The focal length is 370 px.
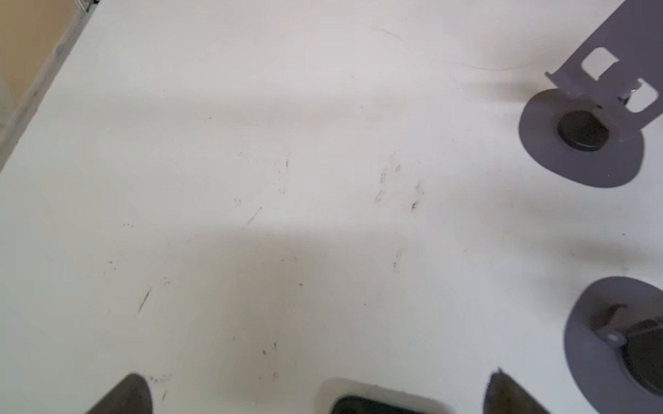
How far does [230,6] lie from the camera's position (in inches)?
14.31

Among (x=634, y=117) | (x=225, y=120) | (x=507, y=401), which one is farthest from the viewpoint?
(x=225, y=120)

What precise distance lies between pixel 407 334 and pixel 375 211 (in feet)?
0.251

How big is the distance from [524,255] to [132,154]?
0.288m

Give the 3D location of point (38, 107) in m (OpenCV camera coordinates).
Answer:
(-0.256, -0.082, 0.305)

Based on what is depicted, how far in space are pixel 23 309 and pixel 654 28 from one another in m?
0.398

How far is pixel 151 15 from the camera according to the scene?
1.182ft

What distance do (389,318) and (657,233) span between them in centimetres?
18.0

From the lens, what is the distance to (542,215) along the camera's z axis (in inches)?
9.72

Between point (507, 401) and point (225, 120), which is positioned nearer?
point (507, 401)

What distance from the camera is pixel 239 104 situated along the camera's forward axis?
0.983 feet

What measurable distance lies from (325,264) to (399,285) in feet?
0.154

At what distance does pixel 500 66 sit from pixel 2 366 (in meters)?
0.404

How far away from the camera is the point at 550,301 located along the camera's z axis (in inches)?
8.71

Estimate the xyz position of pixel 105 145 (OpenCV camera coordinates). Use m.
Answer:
(-0.181, -0.047, 0.283)

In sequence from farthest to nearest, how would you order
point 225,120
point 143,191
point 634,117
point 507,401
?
point 225,120 > point 143,191 > point 634,117 > point 507,401

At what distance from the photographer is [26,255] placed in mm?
242

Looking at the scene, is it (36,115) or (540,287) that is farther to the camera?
(36,115)

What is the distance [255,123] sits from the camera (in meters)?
0.290

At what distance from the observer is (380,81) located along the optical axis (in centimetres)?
30.8

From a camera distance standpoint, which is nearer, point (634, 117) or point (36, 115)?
point (634, 117)

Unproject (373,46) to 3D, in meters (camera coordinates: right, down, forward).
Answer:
(0.038, -0.138, 0.329)

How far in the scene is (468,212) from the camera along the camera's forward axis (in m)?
0.249
